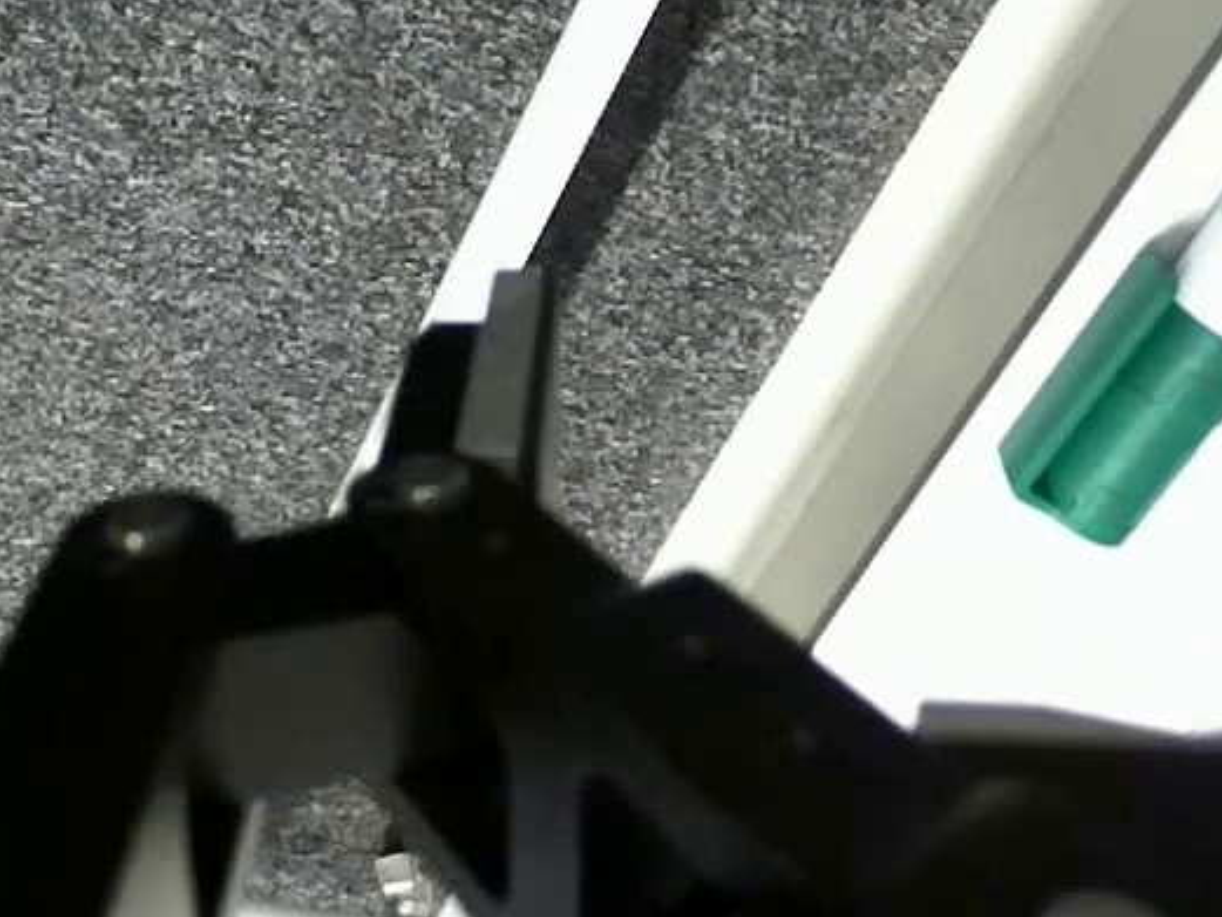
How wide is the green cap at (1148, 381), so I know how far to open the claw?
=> Approximately 21mm.
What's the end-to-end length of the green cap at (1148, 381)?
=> Approximately 32mm.
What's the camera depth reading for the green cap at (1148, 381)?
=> Approximately 210mm.
